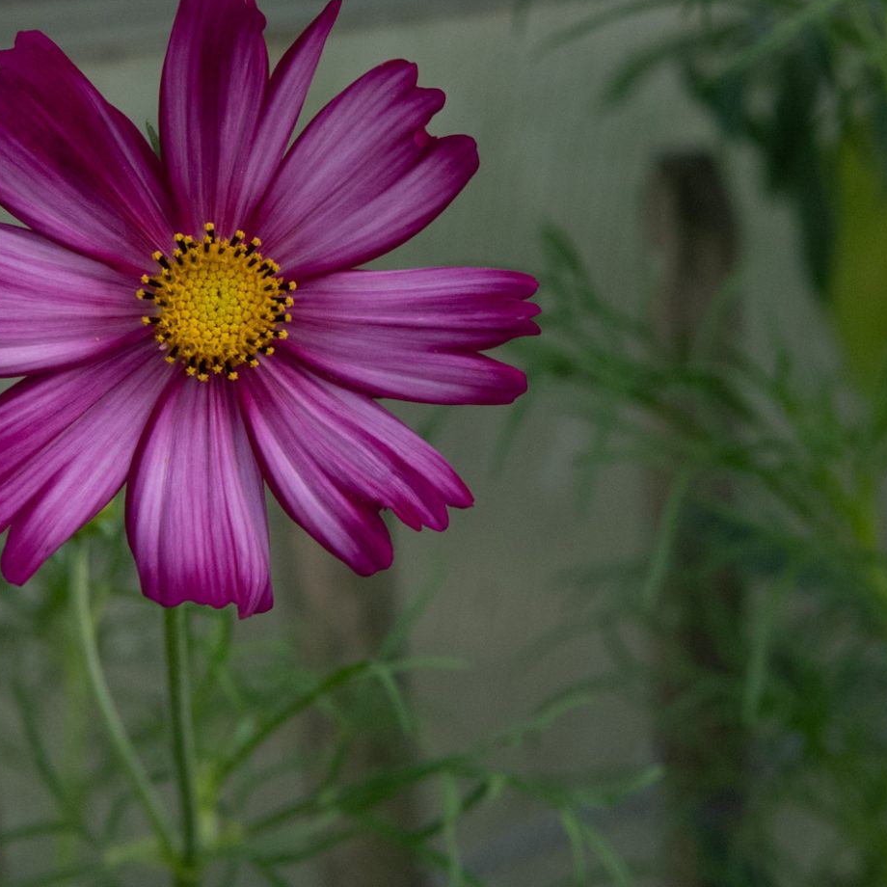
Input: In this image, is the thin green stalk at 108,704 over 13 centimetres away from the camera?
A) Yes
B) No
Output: A
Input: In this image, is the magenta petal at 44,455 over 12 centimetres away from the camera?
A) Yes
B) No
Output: A
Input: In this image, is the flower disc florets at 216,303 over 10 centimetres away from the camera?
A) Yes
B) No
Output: A
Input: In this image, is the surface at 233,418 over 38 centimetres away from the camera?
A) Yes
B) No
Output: B
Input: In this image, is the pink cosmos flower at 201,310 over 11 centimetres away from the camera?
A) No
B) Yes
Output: B
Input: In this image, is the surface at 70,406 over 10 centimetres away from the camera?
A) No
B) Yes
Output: B
